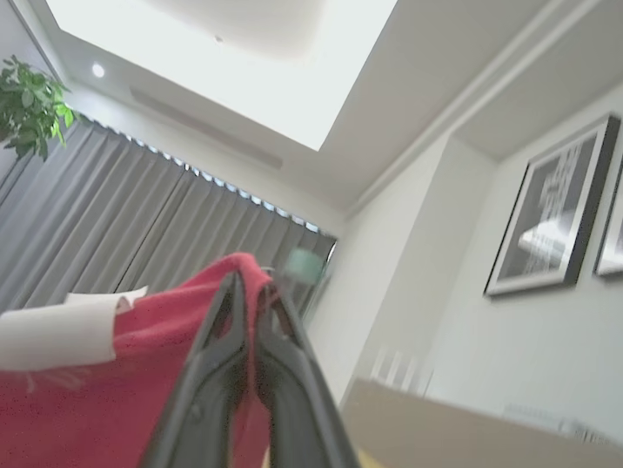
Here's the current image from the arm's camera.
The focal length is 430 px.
[request] Let me know the depth of the spot at pixel <411, 417>. (Unit: cm)
[reply] 122
[request] Please identify which of the spot at pixel <451, 300> and the spot at pixel <603, 22> is nearest the camera.
[reply] spot at pixel <603, 22>
[request] Camera-to-spot at pixel <77, 23> range (cm)?
[reply] 296
[request] quick check: the spot at pixel <60, 272> or the spot at pixel <478, 442> closer to cam?
[reply] spot at pixel <478, 442>
[request] So how far away from us is the spot at pixel <410, 187> in this picture (cm)?
[reply] 241
